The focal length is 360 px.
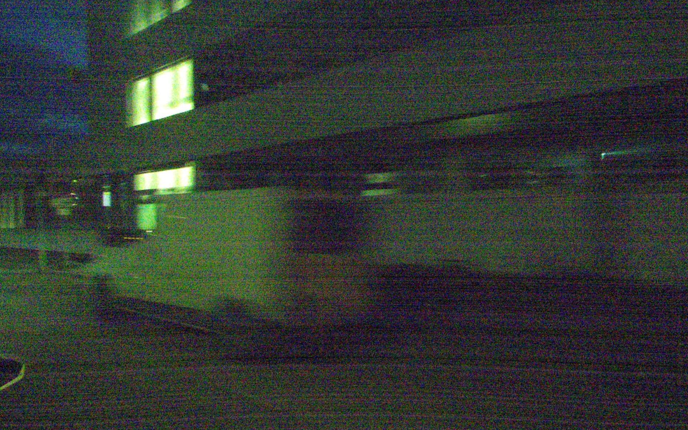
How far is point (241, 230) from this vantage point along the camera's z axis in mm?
3976

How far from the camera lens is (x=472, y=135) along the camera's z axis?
7.38 metres

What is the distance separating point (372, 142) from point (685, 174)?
5.98 m

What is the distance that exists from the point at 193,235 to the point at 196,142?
8.73 meters

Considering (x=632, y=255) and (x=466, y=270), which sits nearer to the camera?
(x=632, y=255)

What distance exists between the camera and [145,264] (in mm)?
4954

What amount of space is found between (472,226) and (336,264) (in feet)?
16.2

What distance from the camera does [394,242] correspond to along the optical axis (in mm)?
9161

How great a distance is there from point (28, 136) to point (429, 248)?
12.9 meters

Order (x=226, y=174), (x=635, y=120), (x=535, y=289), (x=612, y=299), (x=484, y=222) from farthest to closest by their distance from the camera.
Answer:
(x=226, y=174)
(x=484, y=222)
(x=635, y=120)
(x=535, y=289)
(x=612, y=299)

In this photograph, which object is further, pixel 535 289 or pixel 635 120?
pixel 635 120

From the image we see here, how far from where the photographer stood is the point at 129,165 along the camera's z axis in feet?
47.7

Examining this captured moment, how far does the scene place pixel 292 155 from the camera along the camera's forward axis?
10.0 m

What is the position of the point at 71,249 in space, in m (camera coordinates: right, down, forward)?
(-13.29, 1.63, 17.49)

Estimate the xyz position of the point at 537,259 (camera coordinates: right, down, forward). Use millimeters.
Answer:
(4022, 889, 7385)

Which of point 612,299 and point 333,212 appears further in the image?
point 612,299

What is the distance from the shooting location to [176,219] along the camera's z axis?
15.2 ft

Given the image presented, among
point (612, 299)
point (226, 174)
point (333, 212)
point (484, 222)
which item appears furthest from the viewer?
point (226, 174)

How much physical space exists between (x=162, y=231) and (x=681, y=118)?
8.67 metres

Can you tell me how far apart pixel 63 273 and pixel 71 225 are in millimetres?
7931

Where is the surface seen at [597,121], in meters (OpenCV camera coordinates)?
(4.44, -1.58, 6.25)

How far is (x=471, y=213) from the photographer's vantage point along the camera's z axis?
8148mm

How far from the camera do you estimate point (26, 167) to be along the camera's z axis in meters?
20.7
